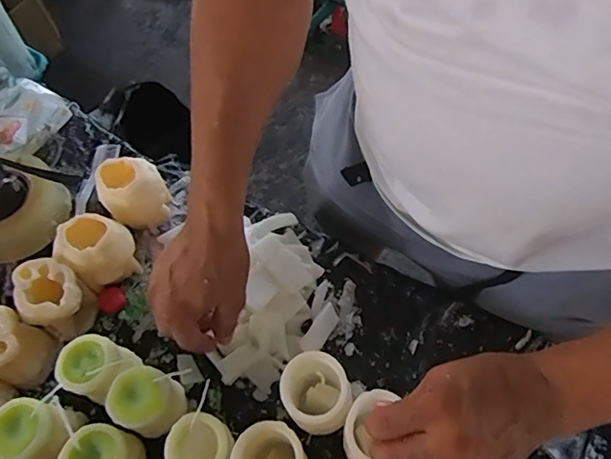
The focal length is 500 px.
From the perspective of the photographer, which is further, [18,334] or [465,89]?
[18,334]

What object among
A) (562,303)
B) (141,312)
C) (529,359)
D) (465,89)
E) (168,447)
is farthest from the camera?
(141,312)

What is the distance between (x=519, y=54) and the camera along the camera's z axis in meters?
0.208

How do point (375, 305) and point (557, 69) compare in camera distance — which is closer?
point (557, 69)

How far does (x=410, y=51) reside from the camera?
0.263 metres

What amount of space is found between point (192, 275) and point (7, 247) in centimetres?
33.5

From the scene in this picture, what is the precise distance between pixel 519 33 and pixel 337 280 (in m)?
0.426

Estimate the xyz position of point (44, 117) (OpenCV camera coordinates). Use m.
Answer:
(-0.374, -0.161, 0.723)

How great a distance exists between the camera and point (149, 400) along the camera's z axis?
44.3cm

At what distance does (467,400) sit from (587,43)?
0.241 metres

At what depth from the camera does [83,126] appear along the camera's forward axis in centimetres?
75.2

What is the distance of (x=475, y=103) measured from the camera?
0.816ft

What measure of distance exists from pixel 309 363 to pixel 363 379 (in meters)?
0.113

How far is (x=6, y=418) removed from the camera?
44.0 centimetres

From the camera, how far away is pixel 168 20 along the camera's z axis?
2.034 metres

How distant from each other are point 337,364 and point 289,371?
43 millimetres

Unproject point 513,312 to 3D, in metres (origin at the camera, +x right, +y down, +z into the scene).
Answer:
(0.228, 0.090, 0.536)

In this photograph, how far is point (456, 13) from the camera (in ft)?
0.714

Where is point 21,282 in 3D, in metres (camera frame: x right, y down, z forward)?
(-0.294, 0.055, 0.533)

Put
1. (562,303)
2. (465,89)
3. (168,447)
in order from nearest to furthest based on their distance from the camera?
1. (465,89)
2. (168,447)
3. (562,303)

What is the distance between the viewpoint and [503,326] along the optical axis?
22.02 inches

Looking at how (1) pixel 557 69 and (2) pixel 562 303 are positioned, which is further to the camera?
(2) pixel 562 303

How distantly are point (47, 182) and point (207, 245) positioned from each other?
13.28 inches
